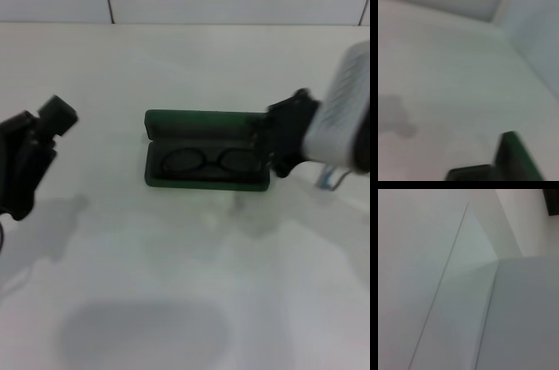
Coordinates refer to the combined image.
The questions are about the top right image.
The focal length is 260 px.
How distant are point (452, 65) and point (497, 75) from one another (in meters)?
0.101

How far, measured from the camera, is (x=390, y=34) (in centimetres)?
52.2

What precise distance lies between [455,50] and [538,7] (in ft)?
0.678

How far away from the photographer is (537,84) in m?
0.561

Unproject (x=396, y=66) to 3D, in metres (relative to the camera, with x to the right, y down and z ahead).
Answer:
(-0.121, -0.040, 0.444)

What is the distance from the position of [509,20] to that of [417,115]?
0.395 m

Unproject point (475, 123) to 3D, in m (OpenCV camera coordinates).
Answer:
(0.012, 0.051, 0.399)

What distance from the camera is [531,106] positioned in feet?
1.611

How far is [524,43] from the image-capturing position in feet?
1.966

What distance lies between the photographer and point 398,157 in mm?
314

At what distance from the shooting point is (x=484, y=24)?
0.737m

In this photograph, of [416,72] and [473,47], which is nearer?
[416,72]

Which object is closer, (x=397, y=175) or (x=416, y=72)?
(x=397, y=175)

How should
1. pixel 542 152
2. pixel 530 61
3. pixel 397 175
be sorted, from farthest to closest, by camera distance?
1. pixel 530 61
2. pixel 542 152
3. pixel 397 175

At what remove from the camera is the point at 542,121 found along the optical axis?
1.523 ft

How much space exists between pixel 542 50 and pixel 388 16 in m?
0.345

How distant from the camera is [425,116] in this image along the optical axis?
0.377 metres

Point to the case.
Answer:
(517,163)
